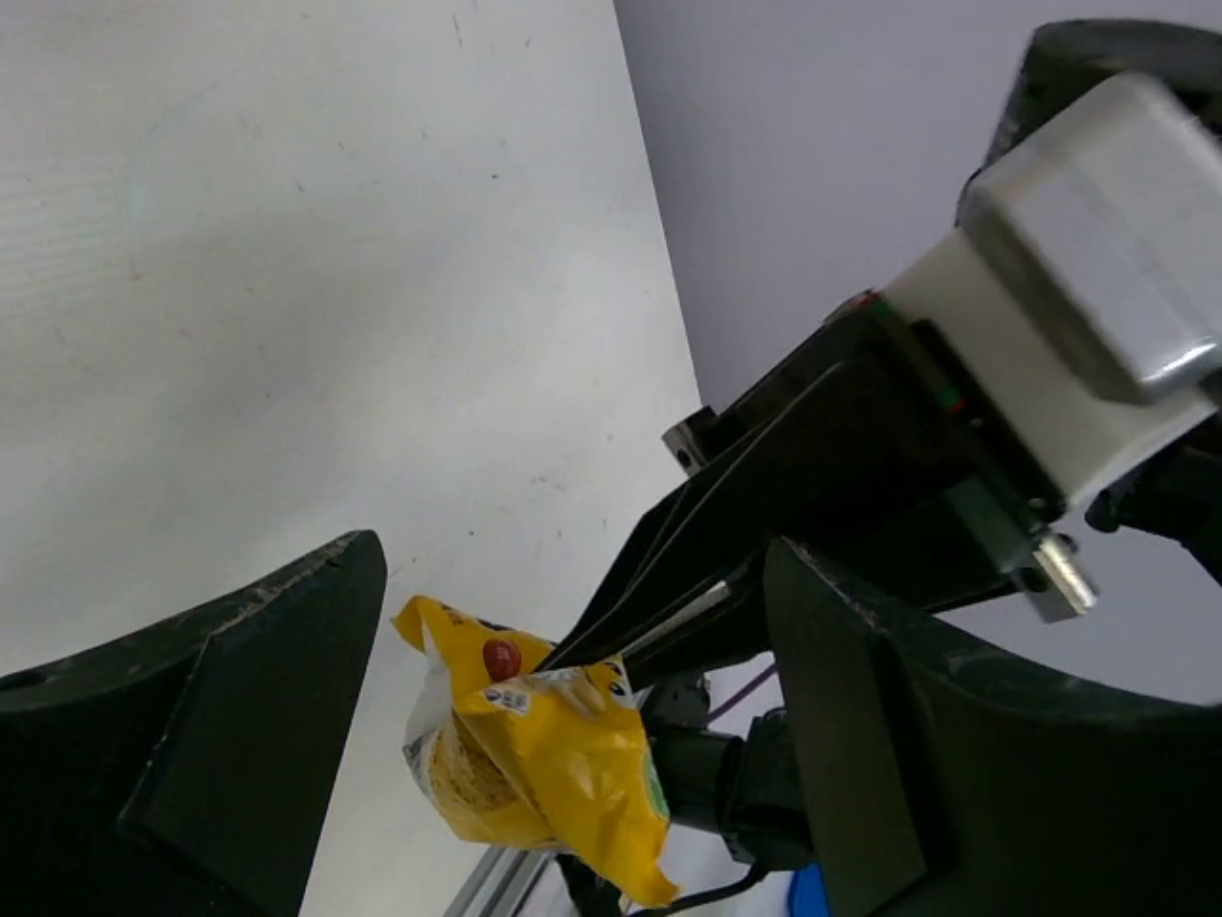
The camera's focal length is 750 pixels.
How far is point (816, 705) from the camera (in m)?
0.113
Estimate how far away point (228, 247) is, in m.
0.259
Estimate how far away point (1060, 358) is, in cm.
14.2
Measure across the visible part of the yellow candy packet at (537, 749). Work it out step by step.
Real size ~ 4.0 cm
Edges: (507, 845), (563, 669)
Apparent size = sqrt((563 - 507)**2 + (845 - 669)**2) = 185 px
